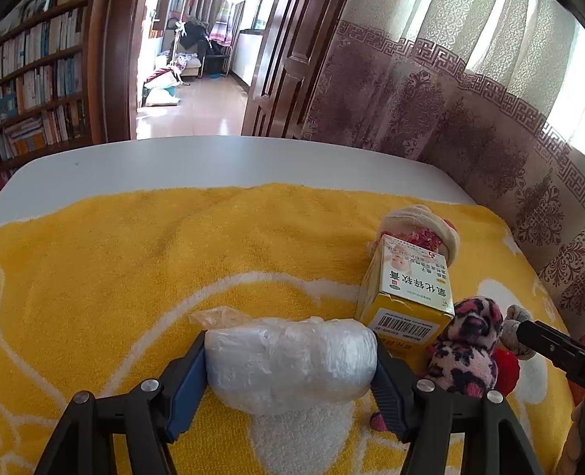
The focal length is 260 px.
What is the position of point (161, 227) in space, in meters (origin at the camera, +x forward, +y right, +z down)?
(0.163, -0.092, -0.009)

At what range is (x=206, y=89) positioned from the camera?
290.4 centimetres

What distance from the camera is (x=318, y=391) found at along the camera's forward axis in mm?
81

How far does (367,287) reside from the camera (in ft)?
0.465

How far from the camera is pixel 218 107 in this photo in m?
2.403

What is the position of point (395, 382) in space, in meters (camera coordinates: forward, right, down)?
(0.070, 0.035, 0.048)

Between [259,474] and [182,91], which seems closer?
[259,474]

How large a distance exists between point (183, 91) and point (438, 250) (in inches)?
139.41

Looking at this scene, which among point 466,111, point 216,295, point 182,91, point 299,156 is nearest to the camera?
point 216,295

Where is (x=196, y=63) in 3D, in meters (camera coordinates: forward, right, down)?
(2.960, -1.383, -2.663)

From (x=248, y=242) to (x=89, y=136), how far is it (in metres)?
1.297

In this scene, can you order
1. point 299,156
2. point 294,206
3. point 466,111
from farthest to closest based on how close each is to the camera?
point 466,111 → point 299,156 → point 294,206

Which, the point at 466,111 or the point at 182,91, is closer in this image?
the point at 466,111

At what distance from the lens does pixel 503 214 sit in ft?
1.247

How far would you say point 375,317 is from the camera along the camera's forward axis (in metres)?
0.117

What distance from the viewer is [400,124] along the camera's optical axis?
429mm

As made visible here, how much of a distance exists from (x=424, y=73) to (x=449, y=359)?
1.536 ft

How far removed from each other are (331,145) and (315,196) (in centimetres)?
17.4

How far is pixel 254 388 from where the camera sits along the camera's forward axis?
0.080 m

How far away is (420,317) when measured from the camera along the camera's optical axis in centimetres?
10.9

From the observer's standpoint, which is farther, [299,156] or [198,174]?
[299,156]

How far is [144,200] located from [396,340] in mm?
205

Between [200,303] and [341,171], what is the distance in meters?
0.240
